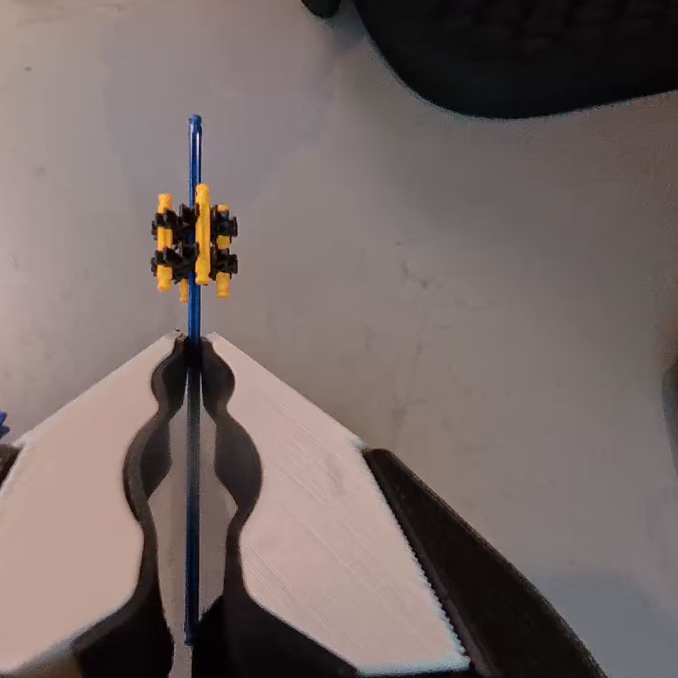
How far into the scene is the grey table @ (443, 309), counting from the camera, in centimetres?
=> 22.0 cm
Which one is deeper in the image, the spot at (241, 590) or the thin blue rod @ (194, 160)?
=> the thin blue rod @ (194, 160)
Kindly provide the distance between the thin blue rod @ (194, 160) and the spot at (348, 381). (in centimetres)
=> 8.5 cm
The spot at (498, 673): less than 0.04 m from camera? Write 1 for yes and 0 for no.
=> 0
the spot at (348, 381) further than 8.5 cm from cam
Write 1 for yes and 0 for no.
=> 1
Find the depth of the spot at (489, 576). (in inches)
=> 3.1 in
